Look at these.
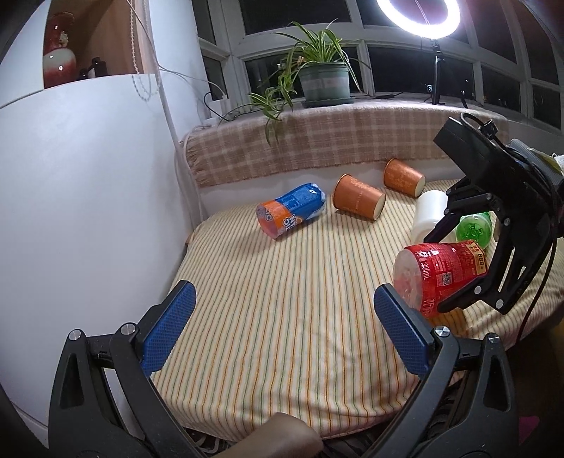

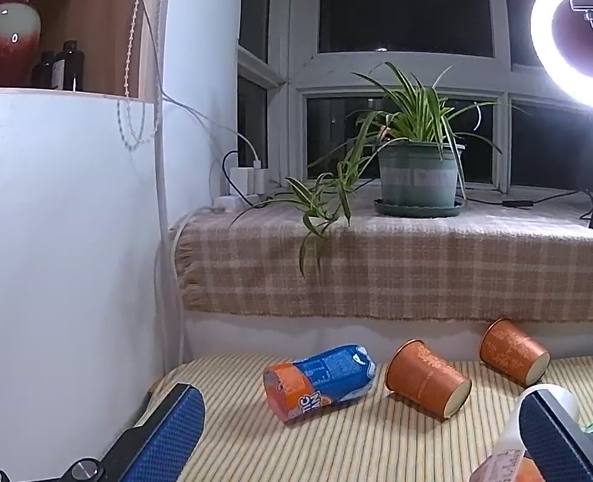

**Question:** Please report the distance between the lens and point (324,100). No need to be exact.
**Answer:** Around 1209 millimeters

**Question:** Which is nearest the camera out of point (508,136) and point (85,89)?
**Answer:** Point (85,89)

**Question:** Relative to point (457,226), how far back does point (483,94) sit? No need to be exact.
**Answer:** Around 574 millimeters

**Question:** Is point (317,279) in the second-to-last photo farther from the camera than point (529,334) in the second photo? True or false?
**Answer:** False

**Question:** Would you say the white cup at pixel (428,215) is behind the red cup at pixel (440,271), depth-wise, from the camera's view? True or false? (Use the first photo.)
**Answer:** True

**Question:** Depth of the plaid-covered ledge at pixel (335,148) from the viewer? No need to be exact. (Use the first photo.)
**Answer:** Around 443 millimeters

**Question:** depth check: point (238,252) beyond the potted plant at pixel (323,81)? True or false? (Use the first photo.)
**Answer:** False

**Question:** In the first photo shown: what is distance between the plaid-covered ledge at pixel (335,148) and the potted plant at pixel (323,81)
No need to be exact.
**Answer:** Around 185 millimeters

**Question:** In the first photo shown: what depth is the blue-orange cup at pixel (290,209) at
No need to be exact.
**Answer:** Around 365 millimeters

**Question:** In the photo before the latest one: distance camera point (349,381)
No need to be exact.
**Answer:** Around 166 millimeters

